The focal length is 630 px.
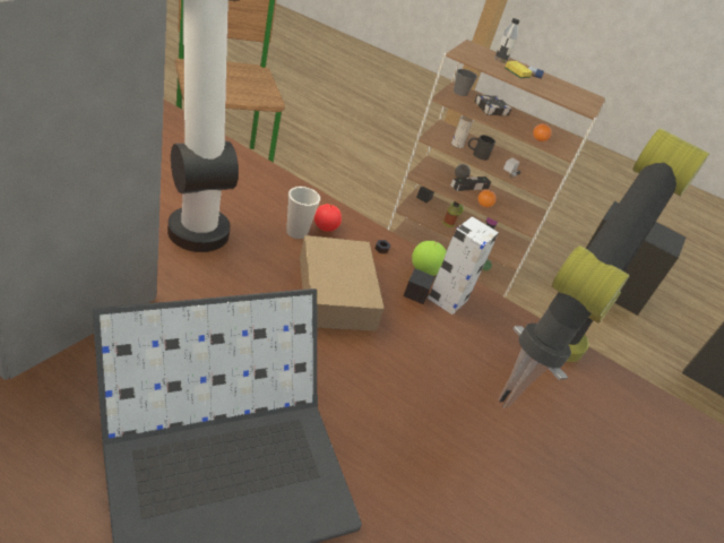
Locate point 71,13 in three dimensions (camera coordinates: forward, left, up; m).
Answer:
(0.762, 0.345, 0.308)

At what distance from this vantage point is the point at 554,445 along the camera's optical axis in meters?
1.161

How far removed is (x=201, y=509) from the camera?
910 mm

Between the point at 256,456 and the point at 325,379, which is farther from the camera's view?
the point at 325,379

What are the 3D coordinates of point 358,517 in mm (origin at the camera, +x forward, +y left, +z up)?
(953, 6, -374)

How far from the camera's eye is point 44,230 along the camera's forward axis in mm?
908

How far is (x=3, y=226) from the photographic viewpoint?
0.850m

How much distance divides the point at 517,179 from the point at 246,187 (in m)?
1.393

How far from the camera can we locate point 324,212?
1.461 metres

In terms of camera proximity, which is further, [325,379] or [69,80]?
[325,379]

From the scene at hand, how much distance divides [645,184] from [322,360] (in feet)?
2.103

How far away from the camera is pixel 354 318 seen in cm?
124.9

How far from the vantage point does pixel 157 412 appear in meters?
0.977

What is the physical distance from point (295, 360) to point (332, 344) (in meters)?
0.177

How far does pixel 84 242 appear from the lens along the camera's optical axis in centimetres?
98.3

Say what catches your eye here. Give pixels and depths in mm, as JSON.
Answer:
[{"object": "cube", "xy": [419, 286], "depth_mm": 1353}, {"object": "laptop", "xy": [217, 422], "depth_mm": 1021}, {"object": "box", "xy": [462, 265], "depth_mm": 1302}]

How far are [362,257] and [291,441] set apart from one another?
18.14 inches

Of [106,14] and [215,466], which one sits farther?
[215,466]
